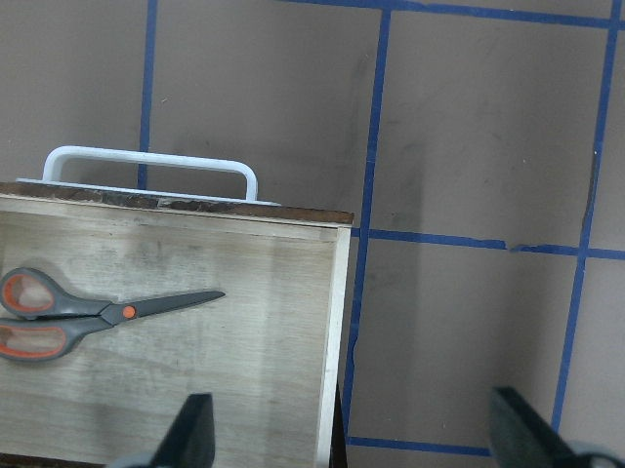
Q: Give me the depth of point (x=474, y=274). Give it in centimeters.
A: 49.0 centimeters.
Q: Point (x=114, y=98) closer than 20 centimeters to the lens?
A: No.
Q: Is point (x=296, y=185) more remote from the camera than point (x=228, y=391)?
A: Yes.
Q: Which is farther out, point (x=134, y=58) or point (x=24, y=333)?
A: Point (x=134, y=58).
